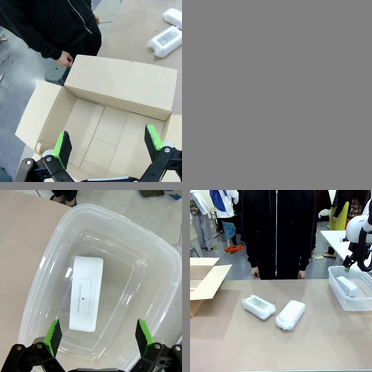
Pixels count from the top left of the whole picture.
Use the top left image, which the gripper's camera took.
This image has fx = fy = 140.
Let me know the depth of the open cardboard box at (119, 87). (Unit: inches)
About 15.0 inches.

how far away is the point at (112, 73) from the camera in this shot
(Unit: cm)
About 40.4 centimetres.

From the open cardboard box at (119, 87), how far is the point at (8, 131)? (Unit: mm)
About 2180 millimetres.

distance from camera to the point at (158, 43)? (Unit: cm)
About 45.7 centimetres.

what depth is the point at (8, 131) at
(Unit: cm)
About 189.0 centimetres.

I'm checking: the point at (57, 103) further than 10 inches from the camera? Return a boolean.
True

